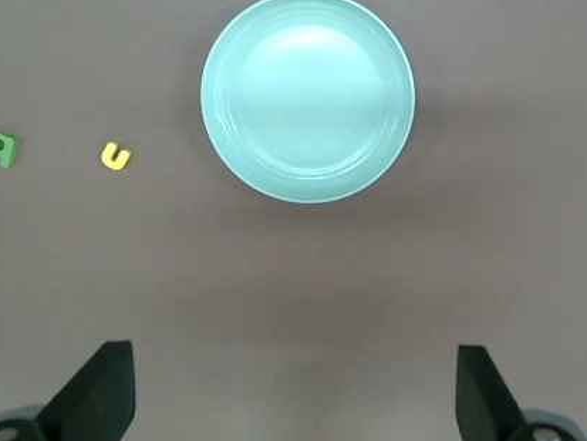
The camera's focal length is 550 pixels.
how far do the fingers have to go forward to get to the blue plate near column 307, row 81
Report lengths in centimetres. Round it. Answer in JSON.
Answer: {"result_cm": 38}
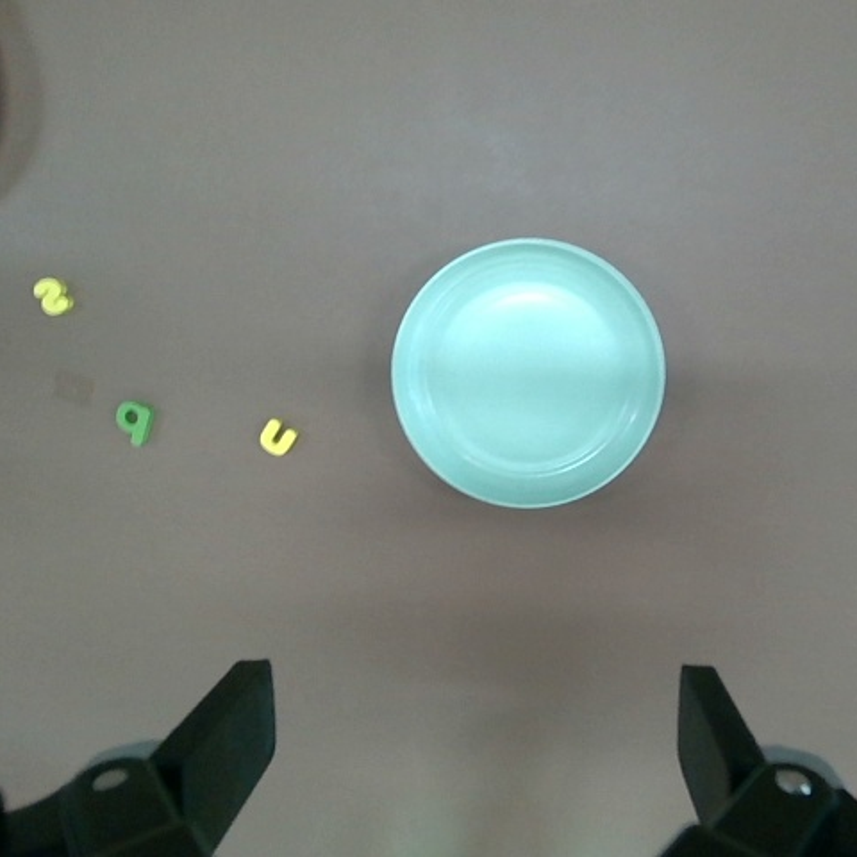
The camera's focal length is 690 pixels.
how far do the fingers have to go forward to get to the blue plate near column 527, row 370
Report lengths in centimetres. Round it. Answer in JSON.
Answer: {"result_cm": 37}
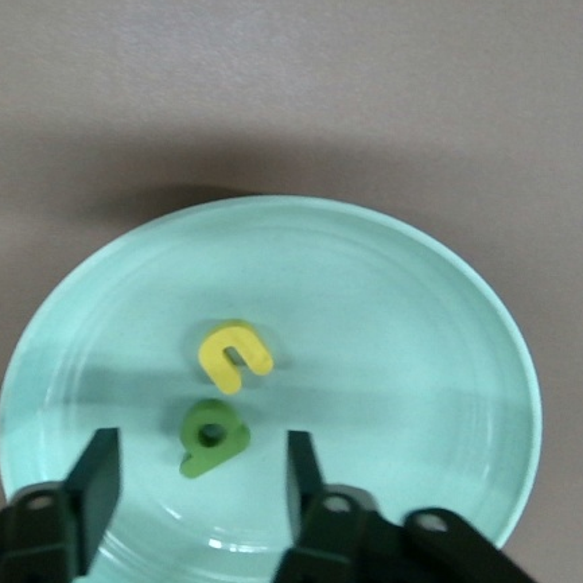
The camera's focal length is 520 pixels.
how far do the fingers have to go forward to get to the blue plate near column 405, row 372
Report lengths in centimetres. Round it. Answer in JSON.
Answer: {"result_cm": 4}
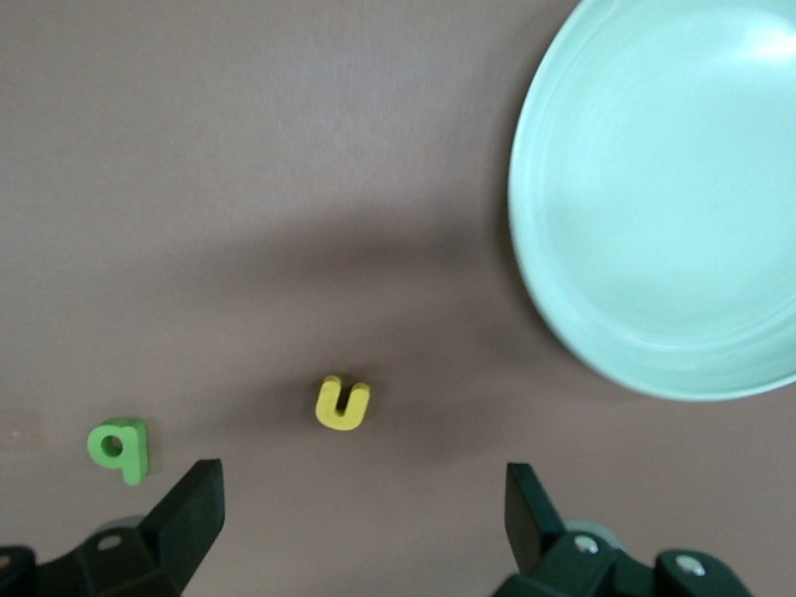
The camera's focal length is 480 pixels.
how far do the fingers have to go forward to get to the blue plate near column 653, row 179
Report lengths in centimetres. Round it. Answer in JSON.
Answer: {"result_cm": 7}
